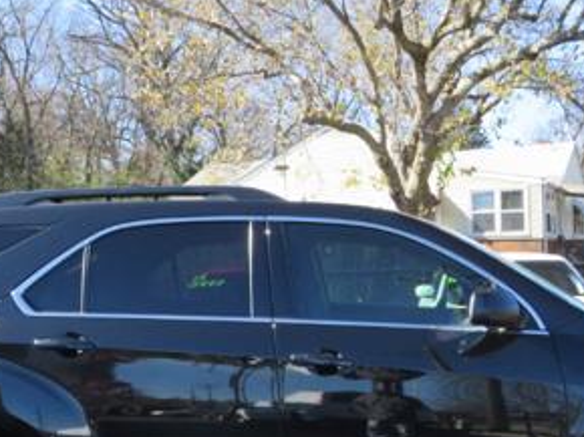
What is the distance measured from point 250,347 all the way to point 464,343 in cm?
91

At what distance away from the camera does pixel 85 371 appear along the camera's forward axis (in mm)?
3929

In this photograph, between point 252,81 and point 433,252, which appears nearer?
point 433,252

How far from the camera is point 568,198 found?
114 feet

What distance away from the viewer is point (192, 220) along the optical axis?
4170 mm

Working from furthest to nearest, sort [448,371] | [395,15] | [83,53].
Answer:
[83,53] > [395,15] > [448,371]

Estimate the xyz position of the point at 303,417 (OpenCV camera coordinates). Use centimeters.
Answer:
(5, 84, 378)

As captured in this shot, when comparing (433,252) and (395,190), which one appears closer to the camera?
(433,252)

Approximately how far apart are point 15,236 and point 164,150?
43303mm

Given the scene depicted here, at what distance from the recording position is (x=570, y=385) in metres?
3.71

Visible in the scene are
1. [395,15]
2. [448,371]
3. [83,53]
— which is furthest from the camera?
[83,53]

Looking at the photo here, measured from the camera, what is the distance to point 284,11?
1900 centimetres

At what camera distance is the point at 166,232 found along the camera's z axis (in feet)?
13.7

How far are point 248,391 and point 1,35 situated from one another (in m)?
47.9

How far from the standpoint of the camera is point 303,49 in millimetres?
19264

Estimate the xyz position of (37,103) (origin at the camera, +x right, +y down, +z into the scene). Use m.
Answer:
(-13.61, -6.10, 50.12)

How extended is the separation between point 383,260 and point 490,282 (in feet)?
1.60

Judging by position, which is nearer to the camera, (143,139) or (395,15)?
(395,15)

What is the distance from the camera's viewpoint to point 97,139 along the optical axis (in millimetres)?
51798

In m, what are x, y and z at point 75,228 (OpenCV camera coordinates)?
(-0.98, 0.05, 4.21)

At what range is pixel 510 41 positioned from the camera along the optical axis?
19.3 m

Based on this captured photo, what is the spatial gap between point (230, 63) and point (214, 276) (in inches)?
640

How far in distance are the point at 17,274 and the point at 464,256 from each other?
2006 mm
